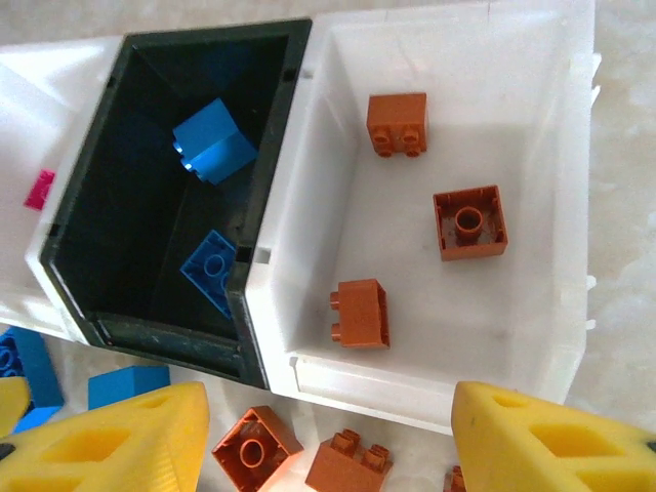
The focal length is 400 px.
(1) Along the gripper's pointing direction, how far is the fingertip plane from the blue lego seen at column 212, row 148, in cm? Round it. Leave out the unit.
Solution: 19
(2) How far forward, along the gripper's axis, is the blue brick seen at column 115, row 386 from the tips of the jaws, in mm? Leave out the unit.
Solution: 100
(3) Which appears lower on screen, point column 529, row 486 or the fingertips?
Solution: point column 529, row 486
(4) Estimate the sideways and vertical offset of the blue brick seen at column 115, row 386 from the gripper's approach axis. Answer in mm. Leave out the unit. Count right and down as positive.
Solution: [-119, 93]
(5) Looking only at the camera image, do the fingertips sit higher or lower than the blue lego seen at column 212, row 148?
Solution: lower
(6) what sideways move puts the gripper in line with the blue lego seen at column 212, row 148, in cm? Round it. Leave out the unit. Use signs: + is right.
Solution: -7
